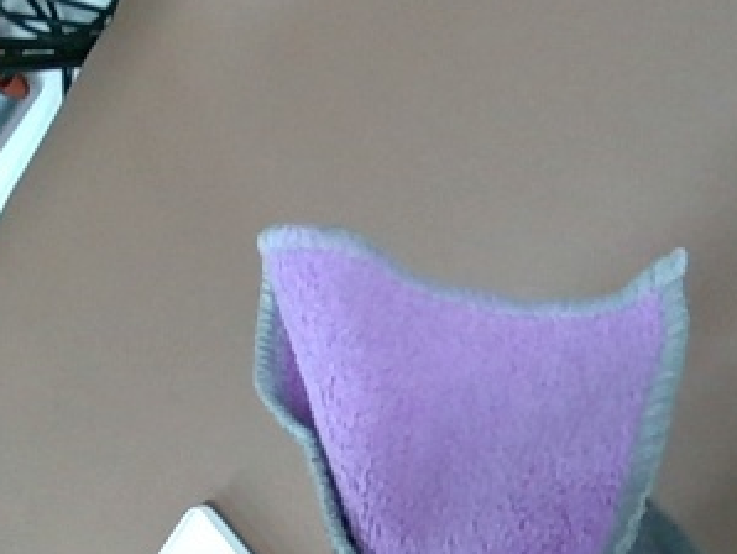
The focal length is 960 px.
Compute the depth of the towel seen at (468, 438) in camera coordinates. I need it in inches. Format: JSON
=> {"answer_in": 5.7}
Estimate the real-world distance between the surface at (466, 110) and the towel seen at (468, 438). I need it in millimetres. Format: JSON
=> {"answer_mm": 376}
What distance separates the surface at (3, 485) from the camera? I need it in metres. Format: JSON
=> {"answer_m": 0.780}
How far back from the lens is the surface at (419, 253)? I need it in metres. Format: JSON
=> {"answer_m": 0.531}
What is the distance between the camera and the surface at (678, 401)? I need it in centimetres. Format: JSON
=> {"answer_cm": 45.6}
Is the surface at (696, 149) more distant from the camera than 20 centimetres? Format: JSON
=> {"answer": true}
